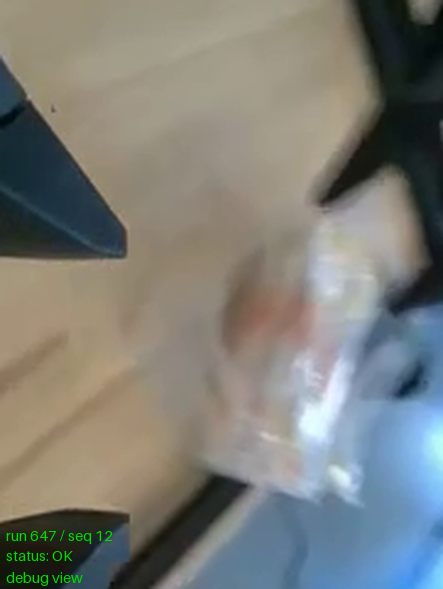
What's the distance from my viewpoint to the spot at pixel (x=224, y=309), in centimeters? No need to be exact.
55cm
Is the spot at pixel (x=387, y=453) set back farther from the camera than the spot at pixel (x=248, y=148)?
yes
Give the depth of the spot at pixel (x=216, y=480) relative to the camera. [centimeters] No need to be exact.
52cm
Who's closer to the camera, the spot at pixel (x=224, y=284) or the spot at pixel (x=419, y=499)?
the spot at pixel (x=224, y=284)
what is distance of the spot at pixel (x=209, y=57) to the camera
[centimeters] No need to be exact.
55cm
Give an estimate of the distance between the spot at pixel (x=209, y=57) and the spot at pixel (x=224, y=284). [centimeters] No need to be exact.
16cm
